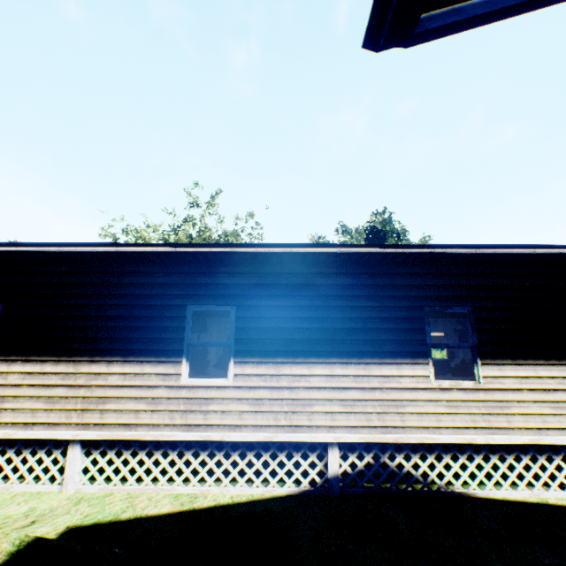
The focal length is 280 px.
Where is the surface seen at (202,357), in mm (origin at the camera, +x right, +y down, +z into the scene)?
(-4436, 4097, 15516)

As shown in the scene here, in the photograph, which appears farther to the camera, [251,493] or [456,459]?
[456,459]

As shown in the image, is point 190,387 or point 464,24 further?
point 190,387

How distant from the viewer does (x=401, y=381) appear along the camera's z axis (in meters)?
5.68

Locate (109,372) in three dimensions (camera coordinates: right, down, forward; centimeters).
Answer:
(-354, 183, 577)

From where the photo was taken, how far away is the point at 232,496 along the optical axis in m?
5.23

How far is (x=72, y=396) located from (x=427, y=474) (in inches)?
301

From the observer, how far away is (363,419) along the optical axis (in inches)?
218

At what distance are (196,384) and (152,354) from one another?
112 cm

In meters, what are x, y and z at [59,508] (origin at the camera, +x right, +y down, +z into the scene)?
(-3.79, 3.83, 4.80)

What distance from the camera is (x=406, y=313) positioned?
5.97 m

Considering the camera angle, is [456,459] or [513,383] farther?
[456,459]

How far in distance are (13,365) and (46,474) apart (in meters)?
2.45

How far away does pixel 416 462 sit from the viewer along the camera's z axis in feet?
22.2

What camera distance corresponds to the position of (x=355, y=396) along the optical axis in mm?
5633

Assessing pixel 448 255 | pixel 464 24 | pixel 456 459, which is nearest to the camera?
pixel 464 24

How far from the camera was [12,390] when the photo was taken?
5711mm

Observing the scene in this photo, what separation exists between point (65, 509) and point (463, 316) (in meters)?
16.2

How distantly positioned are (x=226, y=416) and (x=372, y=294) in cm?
389

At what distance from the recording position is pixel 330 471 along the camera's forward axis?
5.36 metres

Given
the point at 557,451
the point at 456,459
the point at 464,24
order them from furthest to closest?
the point at 456,459
the point at 557,451
the point at 464,24

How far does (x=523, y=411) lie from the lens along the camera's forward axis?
5551mm

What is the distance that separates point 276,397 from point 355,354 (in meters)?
1.82
